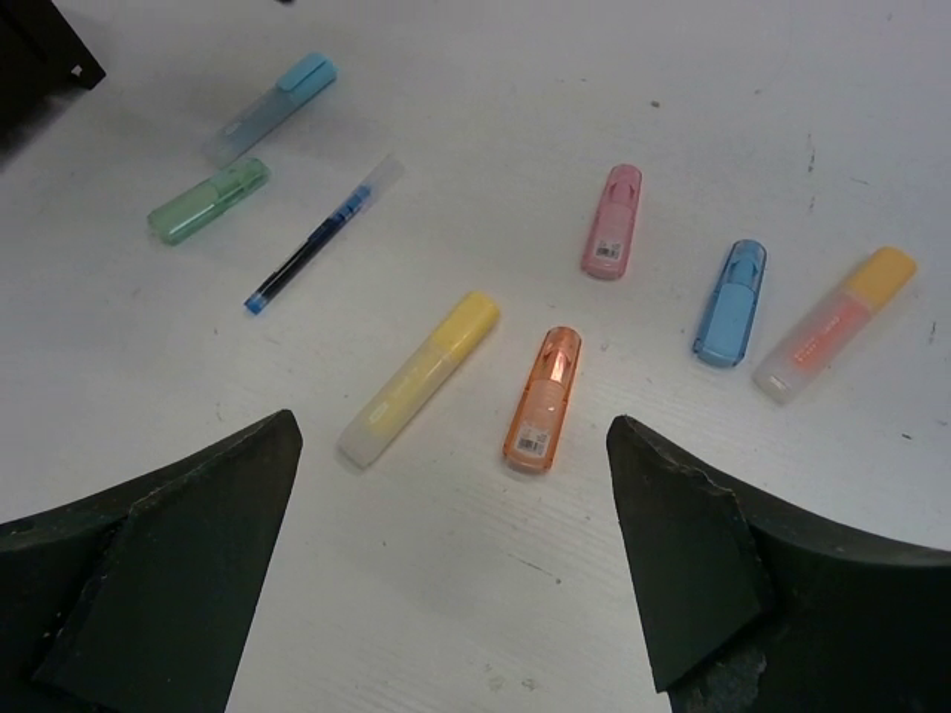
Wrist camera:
**Question:** The long yellow marker at [418, 379], length end to end? I need it in cm. Use a full sentence.
**Answer:** The overall length of the long yellow marker at [418, 379] works out to 12.1 cm.

**Question:** What's the minimum gripper opening that fits around the long yellow marker at [418, 379]? I need it in cm. Use a full sentence.
**Answer:** The width of the long yellow marker at [418, 379] is 2.4 cm.

**Question:** Quick one: is the pink marker at [609, 222] under 4.3 cm wide? Return a boolean.
**Answer:** True

**Question:** camera to the orange cap distance pls
I need it in cm. Use a full sentence.
**Answer:** In camera coordinates, the orange cap has a depth of 32.7 cm.

**Question:** What's the distance between the blue marker at [731, 302] and the short orange marker at [543, 398]? I need it in cm. Use a full sentence.
**Answer:** The straight-line distance between the blue marker at [731, 302] and the short orange marker at [543, 398] is 12.4 cm.

**Question:** How wide is the orange cap where the fingers would close on it? I need it in cm. Tell me briefly.
**Answer:** The breadth of the orange cap is about 2.3 cm.

